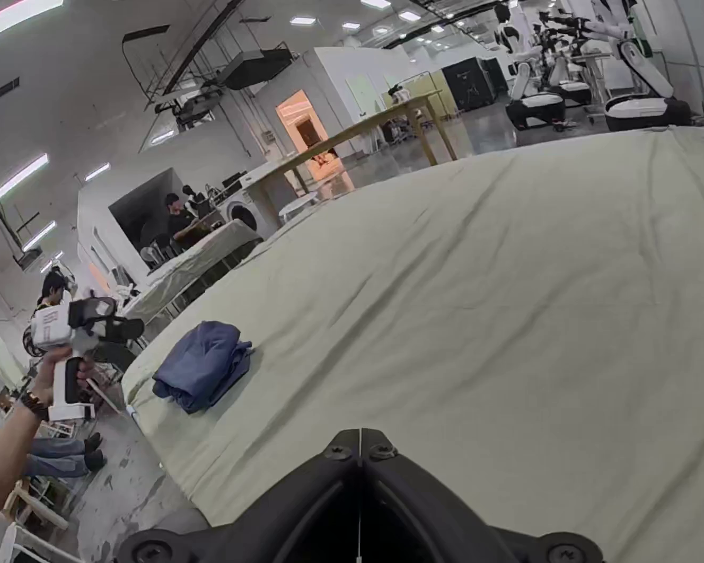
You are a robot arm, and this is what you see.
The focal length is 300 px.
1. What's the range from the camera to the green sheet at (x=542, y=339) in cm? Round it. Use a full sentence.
In this image, the depth of the green sheet at (x=542, y=339) is roughly 25 cm.
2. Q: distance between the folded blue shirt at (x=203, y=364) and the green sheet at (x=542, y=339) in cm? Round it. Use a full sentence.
Between the folded blue shirt at (x=203, y=364) and the green sheet at (x=542, y=339), the distance is 46 cm.
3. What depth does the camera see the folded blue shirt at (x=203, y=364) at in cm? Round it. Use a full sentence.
Seen from the camera, the folded blue shirt at (x=203, y=364) lies at a depth of 42 cm.
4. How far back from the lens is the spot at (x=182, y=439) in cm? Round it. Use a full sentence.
From the lens, the spot at (x=182, y=439) is about 37 cm away.
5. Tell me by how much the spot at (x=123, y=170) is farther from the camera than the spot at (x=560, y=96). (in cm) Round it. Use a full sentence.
Behind the spot at (x=560, y=96), at a greater camera distance, sits the spot at (x=123, y=170), by 292 cm.
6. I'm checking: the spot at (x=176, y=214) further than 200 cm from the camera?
yep
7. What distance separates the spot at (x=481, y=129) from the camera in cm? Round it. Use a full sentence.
Looking through the camera, the spot at (x=481, y=129) is about 417 cm away.
